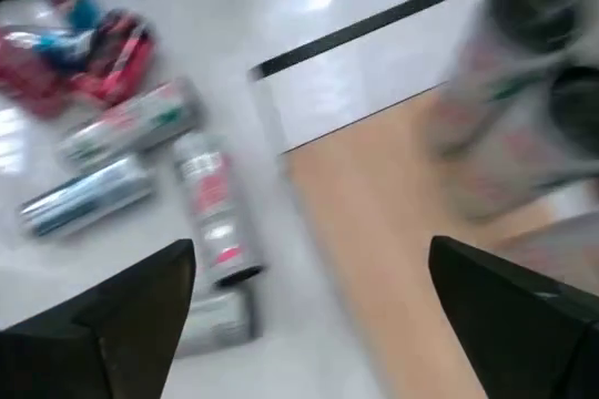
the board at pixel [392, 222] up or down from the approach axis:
down
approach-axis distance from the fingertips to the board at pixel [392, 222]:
209 mm
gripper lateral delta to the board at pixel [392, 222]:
right: 94 mm
